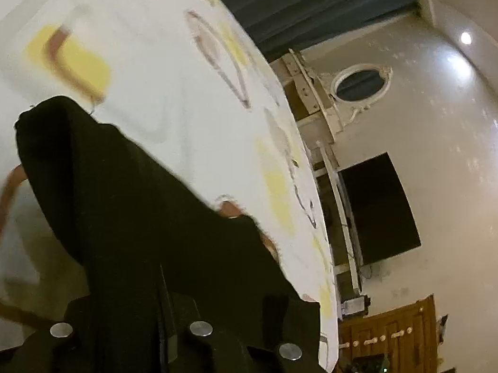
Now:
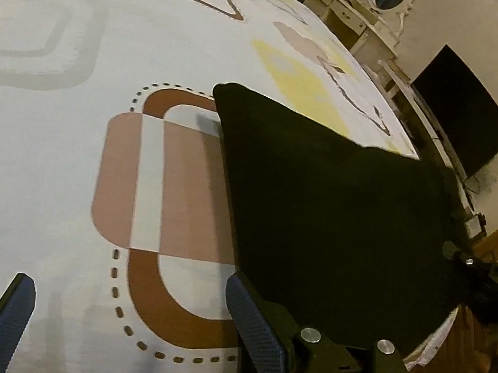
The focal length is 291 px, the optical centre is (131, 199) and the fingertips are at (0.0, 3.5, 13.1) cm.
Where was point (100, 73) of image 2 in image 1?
[197, 179]
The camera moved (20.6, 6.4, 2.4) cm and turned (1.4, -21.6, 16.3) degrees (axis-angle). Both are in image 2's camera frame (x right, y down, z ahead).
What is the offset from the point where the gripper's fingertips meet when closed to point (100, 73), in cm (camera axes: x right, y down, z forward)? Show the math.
Match in image 1: (197, 179)
Lens distortion: small
With the camera's turn undone = (197, 179) rotated by (-1.4, 21.6, -16.3) degrees = (318, 145)
Shift in x = 318 - 100 = 218 px
Pixels from centre = 318 - 131 = 187 px
Depth = (focal length · move right - pixels from centre · move ahead) / shift = (291 · 20.6 - 187 · 2.4) / 218 = (5994.6 - 448.8) / 218 = 5545.8 / 218 = 25.4 cm
Right of the camera ≈ -2.9 cm
Down from the camera ≈ -11.9 cm
Offset = (right, down, depth) - fingertips = (-2.9, -11.9, 25.4) - (0.0, 3.5, 13.1) = (-2.9, -15.4, 12.3) cm
Between the fingers? no
